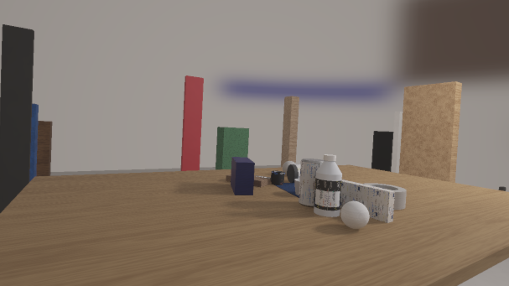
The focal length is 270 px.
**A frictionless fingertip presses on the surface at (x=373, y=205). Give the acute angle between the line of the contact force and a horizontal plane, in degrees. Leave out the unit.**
0

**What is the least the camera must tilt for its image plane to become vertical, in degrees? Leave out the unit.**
3

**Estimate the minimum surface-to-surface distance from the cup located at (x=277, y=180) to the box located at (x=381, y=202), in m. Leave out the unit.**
0.267

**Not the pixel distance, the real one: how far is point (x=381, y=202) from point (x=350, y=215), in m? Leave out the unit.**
0.129

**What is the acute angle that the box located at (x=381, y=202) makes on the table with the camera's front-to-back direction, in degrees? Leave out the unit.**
35

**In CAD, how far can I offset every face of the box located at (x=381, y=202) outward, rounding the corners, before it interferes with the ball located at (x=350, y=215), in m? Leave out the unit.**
0.074

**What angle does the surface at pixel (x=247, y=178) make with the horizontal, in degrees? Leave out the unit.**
90

